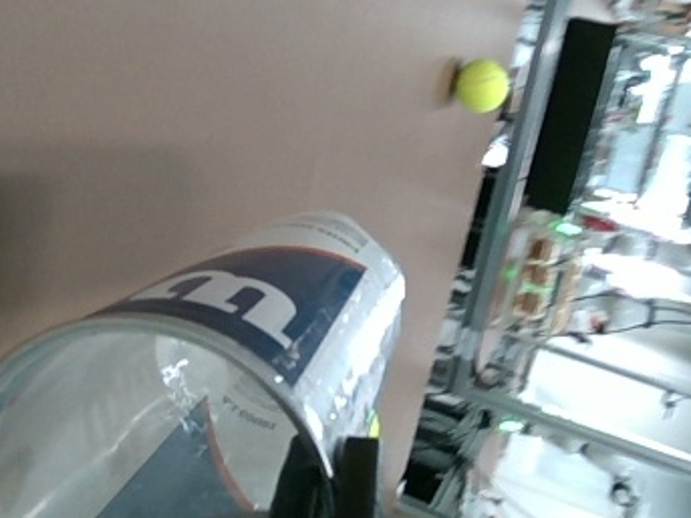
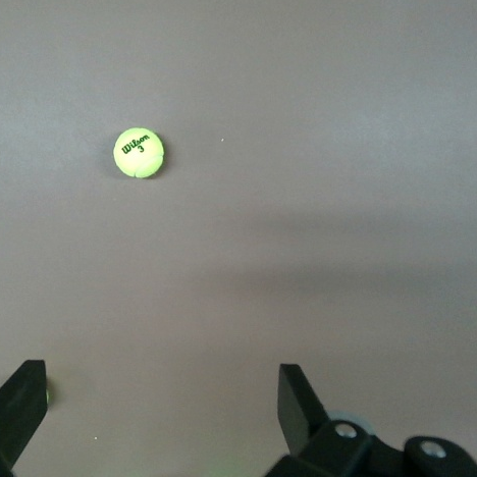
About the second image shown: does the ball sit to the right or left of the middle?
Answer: Left
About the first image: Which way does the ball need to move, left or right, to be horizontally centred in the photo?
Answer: Left
